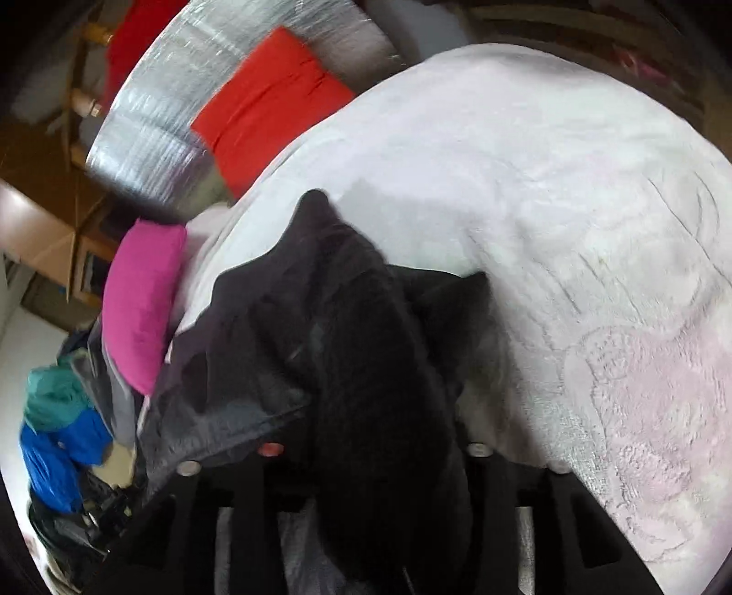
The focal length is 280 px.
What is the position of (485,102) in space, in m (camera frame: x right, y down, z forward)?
(0.114, -0.218, 0.202)

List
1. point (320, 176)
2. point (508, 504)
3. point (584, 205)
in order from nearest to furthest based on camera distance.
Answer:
point (508, 504), point (584, 205), point (320, 176)

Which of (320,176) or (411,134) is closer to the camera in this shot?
(411,134)

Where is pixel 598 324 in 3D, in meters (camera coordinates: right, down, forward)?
(0.108, 0.002, 0.102)

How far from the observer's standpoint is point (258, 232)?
373 mm

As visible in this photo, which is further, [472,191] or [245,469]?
[472,191]

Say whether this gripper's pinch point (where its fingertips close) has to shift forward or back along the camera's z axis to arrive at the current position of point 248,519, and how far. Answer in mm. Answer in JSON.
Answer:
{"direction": "back", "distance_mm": 82}

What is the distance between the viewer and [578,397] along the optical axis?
0.098 m

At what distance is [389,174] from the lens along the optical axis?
23.9cm

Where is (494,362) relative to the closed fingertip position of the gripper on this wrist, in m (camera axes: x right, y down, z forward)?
(0.060, -0.015, 0.001)

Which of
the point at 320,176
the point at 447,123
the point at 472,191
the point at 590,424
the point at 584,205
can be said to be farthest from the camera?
the point at 320,176

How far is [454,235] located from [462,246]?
0.040 ft

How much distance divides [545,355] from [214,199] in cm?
108.5

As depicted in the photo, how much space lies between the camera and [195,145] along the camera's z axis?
0.657 meters

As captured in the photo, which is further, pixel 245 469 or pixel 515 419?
pixel 515 419

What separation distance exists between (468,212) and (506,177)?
41mm

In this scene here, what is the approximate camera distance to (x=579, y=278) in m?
0.114

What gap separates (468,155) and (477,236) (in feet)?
0.287

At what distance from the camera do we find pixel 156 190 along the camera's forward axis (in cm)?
73.0

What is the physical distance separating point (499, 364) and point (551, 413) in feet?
0.122

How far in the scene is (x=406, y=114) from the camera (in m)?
0.274

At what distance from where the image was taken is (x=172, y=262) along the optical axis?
0.432 meters

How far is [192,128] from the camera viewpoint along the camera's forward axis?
23.22 inches

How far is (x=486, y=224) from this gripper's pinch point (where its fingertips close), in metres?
0.123

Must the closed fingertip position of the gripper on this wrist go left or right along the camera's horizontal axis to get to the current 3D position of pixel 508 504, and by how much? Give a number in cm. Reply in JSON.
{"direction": "right", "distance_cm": 3.3}

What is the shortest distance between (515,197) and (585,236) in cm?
5.4

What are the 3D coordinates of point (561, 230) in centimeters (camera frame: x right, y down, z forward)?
(10.7, -5.1, 12.7)
